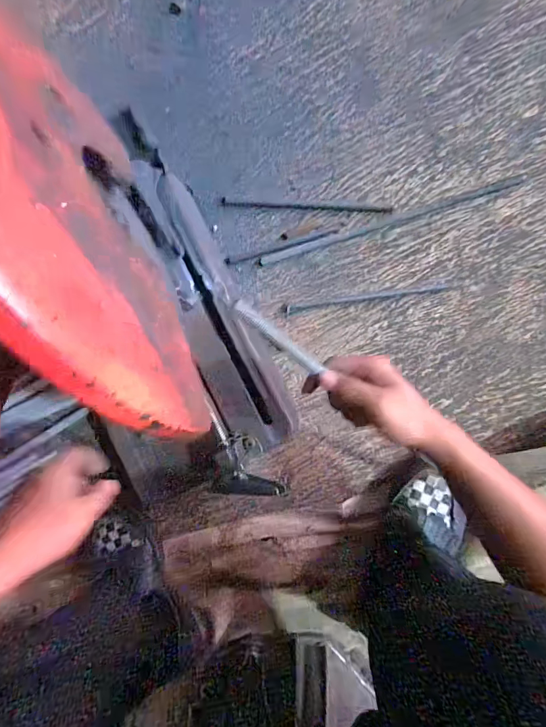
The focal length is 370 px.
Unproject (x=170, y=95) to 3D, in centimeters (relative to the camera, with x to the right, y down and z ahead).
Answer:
(-16.3, -42.5, 59.3)

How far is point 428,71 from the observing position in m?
0.56

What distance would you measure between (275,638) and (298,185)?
0.69 m

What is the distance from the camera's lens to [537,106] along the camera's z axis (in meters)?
0.54

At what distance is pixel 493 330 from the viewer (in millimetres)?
557

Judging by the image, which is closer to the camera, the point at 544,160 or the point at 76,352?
the point at 76,352

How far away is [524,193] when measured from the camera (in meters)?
0.54

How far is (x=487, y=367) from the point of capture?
558 millimetres

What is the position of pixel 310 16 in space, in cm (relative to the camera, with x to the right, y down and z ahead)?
(5.7, -53.0, 57.1)

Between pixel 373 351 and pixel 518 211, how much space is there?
0.29 m

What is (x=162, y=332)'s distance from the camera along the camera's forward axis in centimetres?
25.1

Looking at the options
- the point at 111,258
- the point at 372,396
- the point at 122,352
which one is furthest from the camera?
the point at 372,396

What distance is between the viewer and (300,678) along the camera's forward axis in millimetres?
522

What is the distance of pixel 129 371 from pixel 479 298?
1.761 ft

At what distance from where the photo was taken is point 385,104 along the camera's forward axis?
0.56 meters

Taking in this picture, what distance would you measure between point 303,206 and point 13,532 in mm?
541

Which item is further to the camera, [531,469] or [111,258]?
[531,469]

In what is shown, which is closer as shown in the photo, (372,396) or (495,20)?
(372,396)

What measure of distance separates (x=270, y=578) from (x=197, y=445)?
23.7 centimetres

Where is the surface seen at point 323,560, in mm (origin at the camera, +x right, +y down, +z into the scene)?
(76, 295, 560)

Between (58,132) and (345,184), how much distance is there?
1.422 feet

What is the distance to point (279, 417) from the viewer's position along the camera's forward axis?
1.725 ft

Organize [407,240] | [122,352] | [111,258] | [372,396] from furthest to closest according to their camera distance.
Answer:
[407,240] → [372,396] → [111,258] → [122,352]
